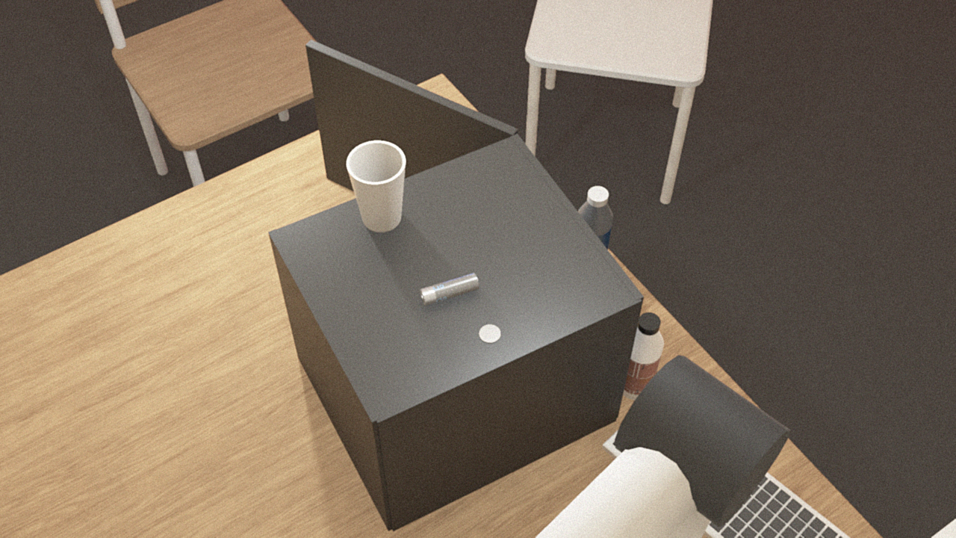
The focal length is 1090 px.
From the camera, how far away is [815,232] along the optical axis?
292.7 cm

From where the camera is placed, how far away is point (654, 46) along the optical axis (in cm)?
268.6

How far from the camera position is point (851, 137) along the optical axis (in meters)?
3.139

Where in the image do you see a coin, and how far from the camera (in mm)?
[489,333], 1306 mm

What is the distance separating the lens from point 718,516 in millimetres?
924

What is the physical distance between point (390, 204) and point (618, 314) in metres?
0.311

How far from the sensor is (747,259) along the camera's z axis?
2.869m

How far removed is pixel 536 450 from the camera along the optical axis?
1513 mm

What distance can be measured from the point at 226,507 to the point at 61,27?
2402mm

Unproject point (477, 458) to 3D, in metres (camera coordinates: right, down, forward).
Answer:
(0.000, 0.249, 1.436)

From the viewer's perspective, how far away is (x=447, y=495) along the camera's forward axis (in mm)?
1474

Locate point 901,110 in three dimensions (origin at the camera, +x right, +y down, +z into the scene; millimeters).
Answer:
(1242, -466, 3206)

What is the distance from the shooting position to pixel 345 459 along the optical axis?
153.8 cm

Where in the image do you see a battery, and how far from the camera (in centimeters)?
(449, 289), 132.4 centimeters

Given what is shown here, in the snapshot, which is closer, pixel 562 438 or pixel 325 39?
pixel 562 438

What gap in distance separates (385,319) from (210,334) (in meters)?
0.455

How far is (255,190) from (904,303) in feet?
5.765

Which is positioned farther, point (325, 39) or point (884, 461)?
point (325, 39)

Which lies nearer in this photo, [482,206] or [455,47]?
[482,206]
